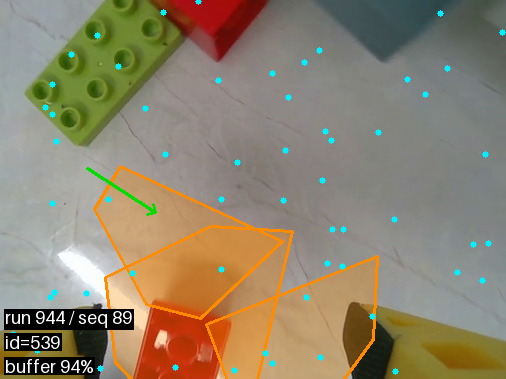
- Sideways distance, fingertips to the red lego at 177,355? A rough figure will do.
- left 17 mm
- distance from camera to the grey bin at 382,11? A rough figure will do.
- 99 mm
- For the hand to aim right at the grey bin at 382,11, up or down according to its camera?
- up
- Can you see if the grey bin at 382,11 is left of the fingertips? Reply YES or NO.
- NO
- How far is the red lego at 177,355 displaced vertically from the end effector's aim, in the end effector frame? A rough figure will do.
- down 42 mm
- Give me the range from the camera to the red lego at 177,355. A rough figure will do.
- 133 mm
